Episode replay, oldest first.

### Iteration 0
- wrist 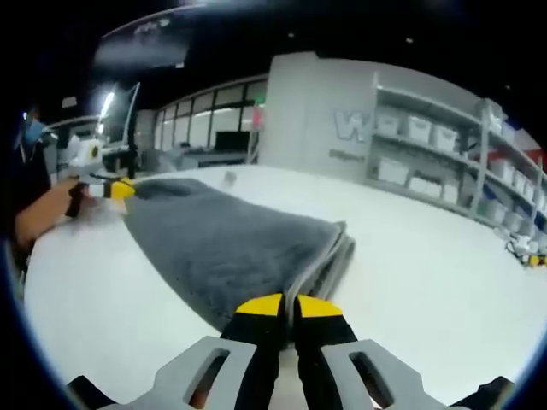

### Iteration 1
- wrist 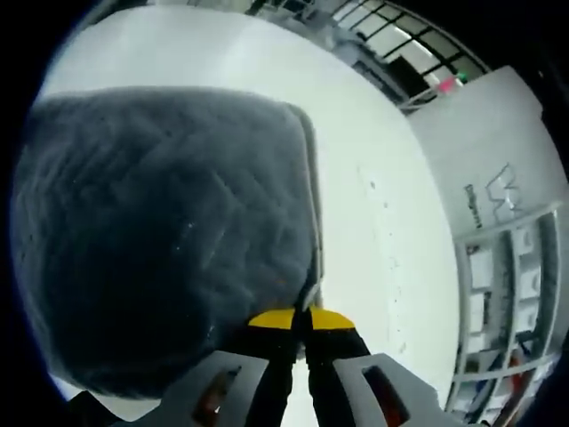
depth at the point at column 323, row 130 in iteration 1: 0.21 m.

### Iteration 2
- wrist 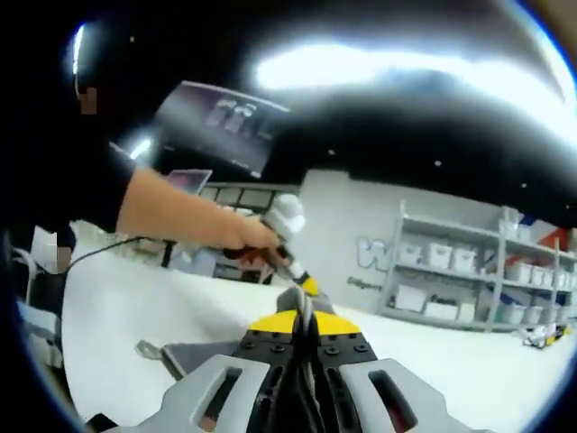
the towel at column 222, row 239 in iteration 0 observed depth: 0.17 m.

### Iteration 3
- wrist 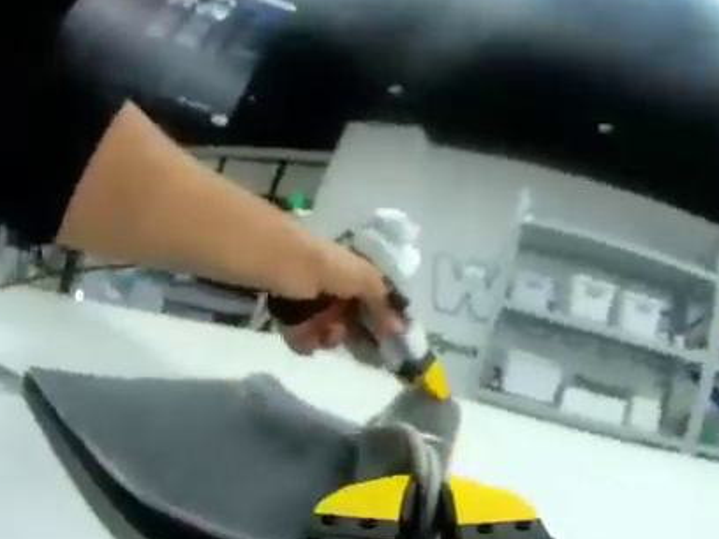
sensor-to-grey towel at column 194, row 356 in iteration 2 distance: 0.17 m.
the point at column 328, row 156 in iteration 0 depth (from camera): 2.52 m.

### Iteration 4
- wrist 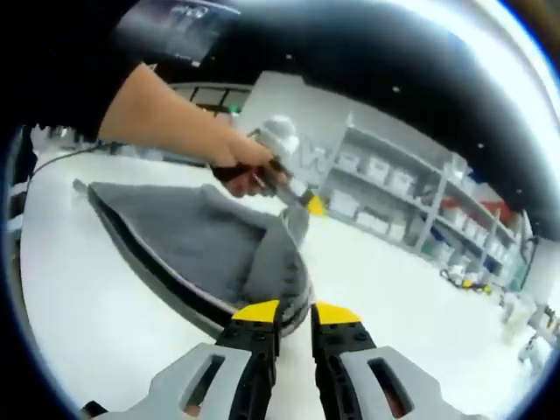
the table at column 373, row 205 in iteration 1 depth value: 0.22 m.
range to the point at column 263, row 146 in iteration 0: 2.72 m.
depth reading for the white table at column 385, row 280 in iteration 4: 0.32 m.
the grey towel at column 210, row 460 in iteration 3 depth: 0.22 m.
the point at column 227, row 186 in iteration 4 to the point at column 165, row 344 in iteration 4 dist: 0.27 m.
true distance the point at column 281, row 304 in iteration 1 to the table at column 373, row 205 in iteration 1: 0.17 m.
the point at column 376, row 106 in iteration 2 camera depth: 1.90 m.
